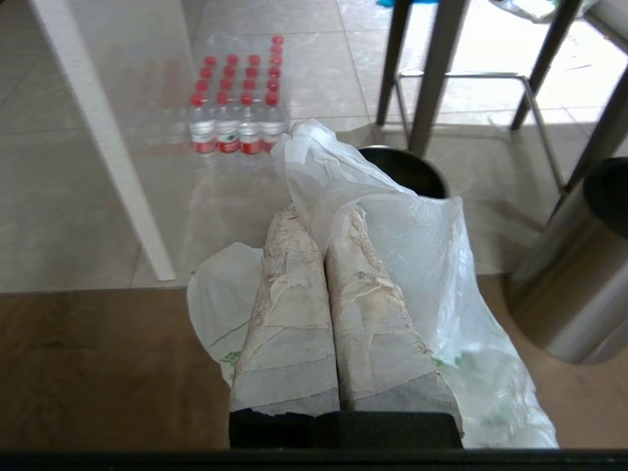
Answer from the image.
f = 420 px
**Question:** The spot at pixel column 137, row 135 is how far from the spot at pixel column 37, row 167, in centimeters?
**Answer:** 66.8 centimeters

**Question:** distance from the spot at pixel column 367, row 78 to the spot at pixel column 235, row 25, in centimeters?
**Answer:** 68.9 centimeters

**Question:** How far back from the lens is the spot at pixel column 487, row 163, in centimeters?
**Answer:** 119.0 centimeters

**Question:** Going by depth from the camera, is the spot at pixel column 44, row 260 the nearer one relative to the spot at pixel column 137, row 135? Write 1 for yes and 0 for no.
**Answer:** 0

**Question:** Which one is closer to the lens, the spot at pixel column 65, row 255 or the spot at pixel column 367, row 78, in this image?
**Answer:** the spot at pixel column 65, row 255

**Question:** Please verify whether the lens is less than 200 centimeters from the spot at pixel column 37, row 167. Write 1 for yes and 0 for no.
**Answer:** 1

